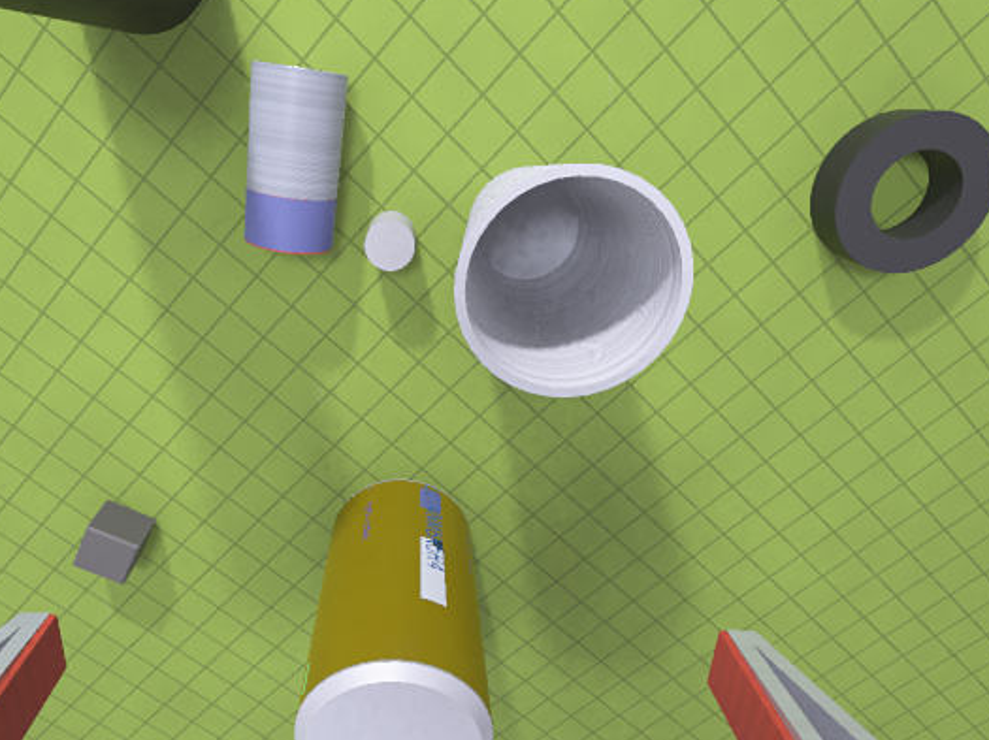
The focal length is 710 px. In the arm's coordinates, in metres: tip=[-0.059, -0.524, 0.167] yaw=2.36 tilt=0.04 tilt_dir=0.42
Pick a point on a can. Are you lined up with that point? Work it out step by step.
Can: at (396, 652)
Spot straight below the gripper: (409, 256)
Error right in the picture: about 0.000 m
Error up in the picture: about -0.101 m
Picture right, in the arm's axes = (cos(yaw), sin(yaw)) = (cos(2.36), sin(2.36)) = (-0.710, 0.704)
Picture up, in the arm's axes = (-sin(yaw), cos(yaw)) = (-0.704, -0.710)
Move = error right * picture right + error up * picture up = 0.000 * (-0.710, 0.704) + (-0.101) * (-0.704, -0.710) = (0.071, 0.072) m
Goal = tip + move = (-0.059, -0.524) + (0.071, 0.072) = (0.012, -0.452) m
Distance to move = sqrt(0.071^2 + 0.072^2) = 0.101 m
Lined up (within 0.02 m)? 0.101 >= 0.02, so no
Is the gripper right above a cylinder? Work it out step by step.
Cylinder: at (390, 241)
Spot straight below the gripper: (409, 256)
Error right in the picture: about -0.008 m
Error up in the picture: about 0.011 m
Picture right, in the arm's axes = (cos(yaw), sin(yaw)) = (cos(2.36), sin(2.36)) = (-0.710, 0.704)
Picture up, in the arm's axes = (-sin(yaw), cos(yaw)) = (-0.704, -0.710)
Move = error right * picture right + error up * picture up = -0.008 * (-0.710, 0.704) + 0.011 * (-0.704, -0.710) = (-0.002, -0.013) m
Goal = tip + move = (-0.059, -0.524) + (-0.002, -0.013) = (-0.061, -0.537) m
Distance to move = sqrt((-0.002)^2 + (-0.013)^2) = 0.013 m
Lined up (within 0.02 m)? 0.013 < 0.02, so yes
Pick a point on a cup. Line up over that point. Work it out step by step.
Cup: at (571, 277)
Spot straight below the gripper: (409, 256)
Error right in the picture: about 0.062 m
Error up in the picture: about -0.001 m
Picture right, in the arm's axes = (cos(yaw), sin(yaw)) = (cos(2.36), sin(2.36)) = (-0.710, 0.704)
Picture up, in the arm's axes = (-sin(yaw), cos(yaw)) = (-0.704, -0.710)
Move = error right * picture right + error up * picture up = 0.062 * (-0.710, 0.704) + (-0.001) * (-0.704, -0.710) = (-0.043, 0.044) m
Goal = tip + move = (-0.059, -0.524) + (-0.043, 0.044) = (-0.102, -0.480) m
Distance to move = sqrt((-0.043)^2 + 0.044^2) = 0.062 m
Lined up to begin with (within 0.02 m)? 0.062 >= 0.02, so no
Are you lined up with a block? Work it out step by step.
Block: at (113, 541)
Spot straight below the gripper: (409, 256)
Error right in the picture: about -0.128 m
Error up in the picture: about -0.126 m
Picture right, in the arm's axes = (cos(yaw), sin(yaw)) = (cos(2.36), sin(2.36)) = (-0.710, 0.704)
Picture up, in the arm's axes = (-sin(yaw), cos(yaw)) = (-0.704, -0.710)
Move = error right * picture right + error up * picture up = -0.128 * (-0.710, 0.704) + (-0.126) * (-0.704, -0.710) = (0.180, -0.001) m
Goal = tip + move = (-0.059, -0.524) + (0.180, -0.001) = (0.121, -0.525) m
Distance to move = sqrt(0.180^2 + (-0.001)^2) = 0.180 m
Lined up (within 0.02 m)? 0.180 >= 0.02, so no
